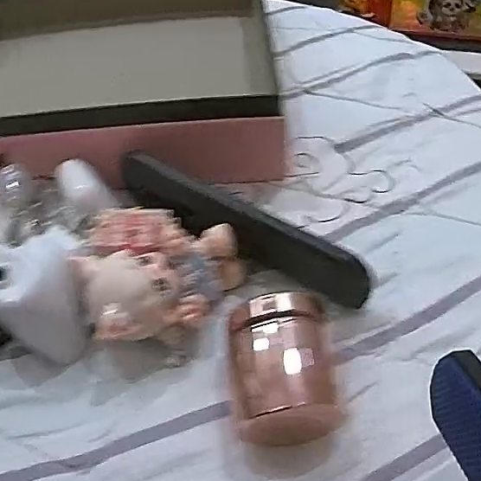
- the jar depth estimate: 19.2 centimeters
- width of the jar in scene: 4.1 centimeters
